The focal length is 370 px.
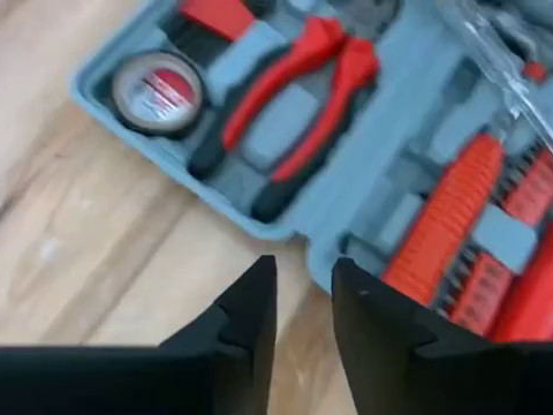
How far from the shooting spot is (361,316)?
7.8 cm

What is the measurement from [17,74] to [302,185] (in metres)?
0.157

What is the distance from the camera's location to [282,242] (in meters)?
0.185

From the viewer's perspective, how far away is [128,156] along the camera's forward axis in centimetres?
18.7

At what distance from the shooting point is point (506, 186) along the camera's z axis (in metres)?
0.189

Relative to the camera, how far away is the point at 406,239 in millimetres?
176

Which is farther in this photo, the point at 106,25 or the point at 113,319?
the point at 106,25

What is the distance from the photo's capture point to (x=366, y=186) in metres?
0.171

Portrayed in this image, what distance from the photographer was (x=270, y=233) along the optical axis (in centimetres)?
16.2

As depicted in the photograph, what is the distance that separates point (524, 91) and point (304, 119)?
0.122 m

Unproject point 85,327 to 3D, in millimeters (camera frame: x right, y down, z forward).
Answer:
(-86, 54, 165)

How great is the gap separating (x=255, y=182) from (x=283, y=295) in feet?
0.183

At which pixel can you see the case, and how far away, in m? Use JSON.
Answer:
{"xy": [324, 208], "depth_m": 0.166}

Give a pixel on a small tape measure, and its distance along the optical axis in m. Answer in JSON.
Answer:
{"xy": [157, 93], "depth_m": 0.177}

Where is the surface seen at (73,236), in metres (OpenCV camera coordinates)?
(-0.096, 0.014, 0.174)

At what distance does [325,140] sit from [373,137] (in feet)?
0.078

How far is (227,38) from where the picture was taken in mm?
194
